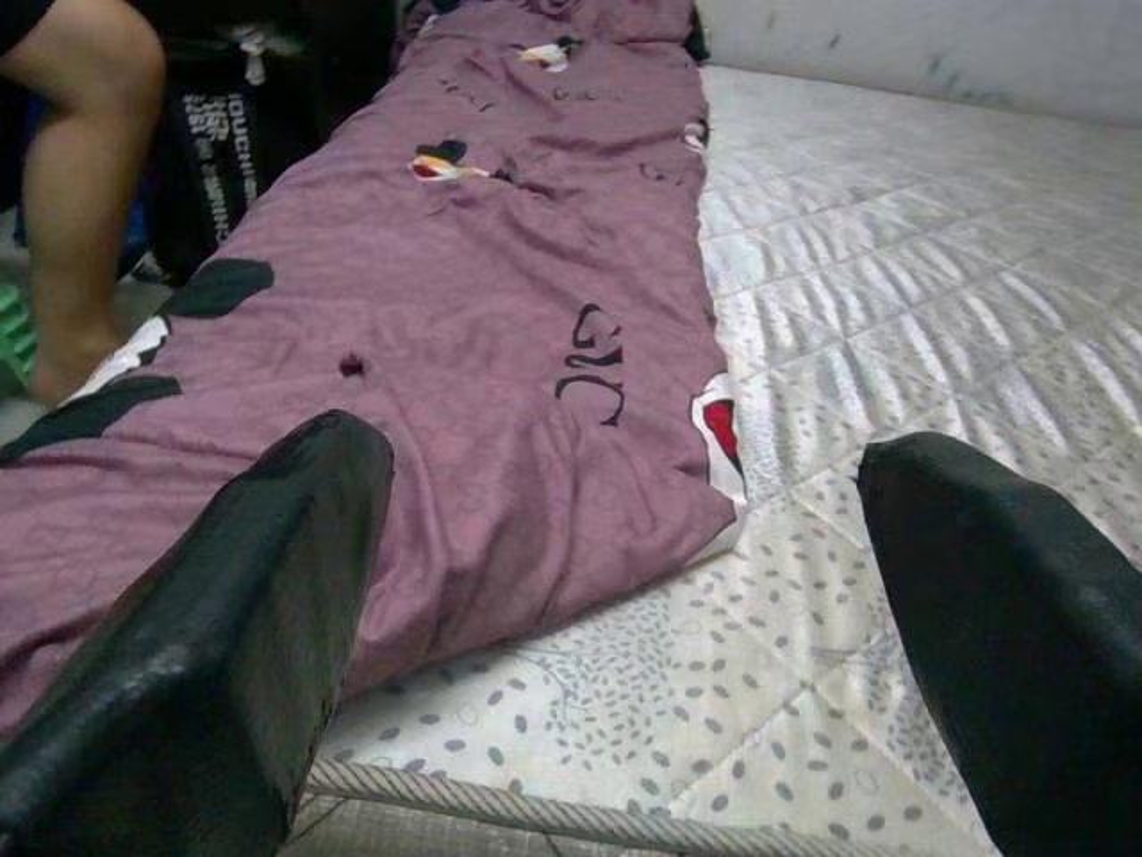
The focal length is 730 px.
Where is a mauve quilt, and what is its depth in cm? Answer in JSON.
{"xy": [473, 275], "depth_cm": 58.5}
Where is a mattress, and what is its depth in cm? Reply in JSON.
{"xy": [921, 263], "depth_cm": 74.8}
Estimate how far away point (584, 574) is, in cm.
35.4
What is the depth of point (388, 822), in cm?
28.4
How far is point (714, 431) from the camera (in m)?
0.44
